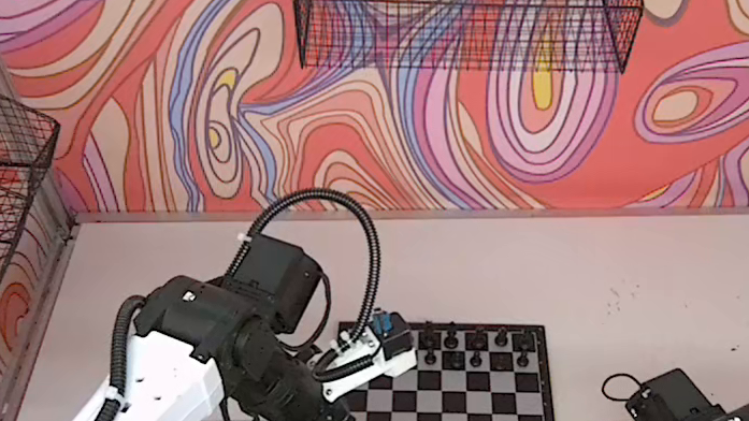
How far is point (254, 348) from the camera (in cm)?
55.9
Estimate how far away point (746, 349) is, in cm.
108.7
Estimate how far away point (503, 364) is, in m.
1.037
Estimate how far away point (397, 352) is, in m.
0.695
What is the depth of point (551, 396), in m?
1.015
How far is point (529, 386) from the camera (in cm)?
102.1
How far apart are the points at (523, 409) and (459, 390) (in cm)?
8.5
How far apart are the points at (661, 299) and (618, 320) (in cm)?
7.5
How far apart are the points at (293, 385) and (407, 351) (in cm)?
11.0
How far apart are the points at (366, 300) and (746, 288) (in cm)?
71.8
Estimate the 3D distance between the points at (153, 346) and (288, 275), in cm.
13.7
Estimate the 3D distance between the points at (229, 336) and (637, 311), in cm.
75.0
